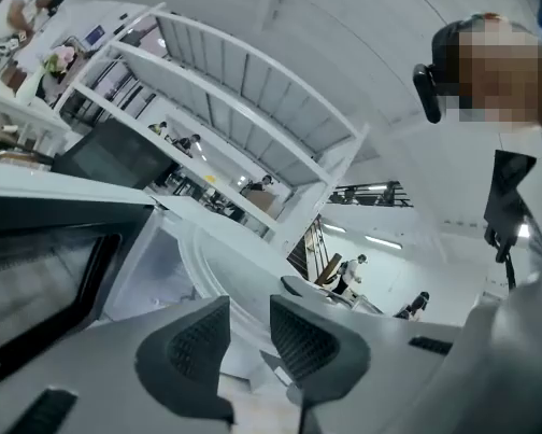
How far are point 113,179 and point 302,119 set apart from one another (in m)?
1.299

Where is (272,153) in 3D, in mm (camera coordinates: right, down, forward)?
(17, -461, 1139)

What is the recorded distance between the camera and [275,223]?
2.907 feet

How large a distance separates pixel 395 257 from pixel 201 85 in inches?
193.46

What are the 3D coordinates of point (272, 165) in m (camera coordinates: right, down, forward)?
(0.018, -0.438, 1.344)

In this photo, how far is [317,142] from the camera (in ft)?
4.460

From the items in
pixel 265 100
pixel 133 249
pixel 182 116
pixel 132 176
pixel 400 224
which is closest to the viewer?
pixel 133 249

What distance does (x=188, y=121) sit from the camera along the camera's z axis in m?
4.985

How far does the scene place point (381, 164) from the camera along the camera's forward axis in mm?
3558

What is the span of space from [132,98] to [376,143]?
639.6 centimetres

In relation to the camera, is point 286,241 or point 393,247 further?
point 393,247

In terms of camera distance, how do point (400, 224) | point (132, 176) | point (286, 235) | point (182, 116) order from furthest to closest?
point (182, 116)
point (400, 224)
point (286, 235)
point (132, 176)

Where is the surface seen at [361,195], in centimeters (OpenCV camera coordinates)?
(284.2, -66.7, 480.3)

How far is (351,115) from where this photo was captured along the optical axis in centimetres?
157.1

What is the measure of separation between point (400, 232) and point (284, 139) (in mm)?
4137

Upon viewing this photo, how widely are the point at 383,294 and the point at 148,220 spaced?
460.5 centimetres

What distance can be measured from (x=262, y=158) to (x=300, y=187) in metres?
0.406

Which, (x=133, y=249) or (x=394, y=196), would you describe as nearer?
(x=133, y=249)

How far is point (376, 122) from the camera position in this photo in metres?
1.643

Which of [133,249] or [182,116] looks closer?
[133,249]

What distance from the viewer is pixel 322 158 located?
1.423 metres

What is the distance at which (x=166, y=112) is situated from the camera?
4607 mm

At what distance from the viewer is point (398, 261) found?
137.99 inches
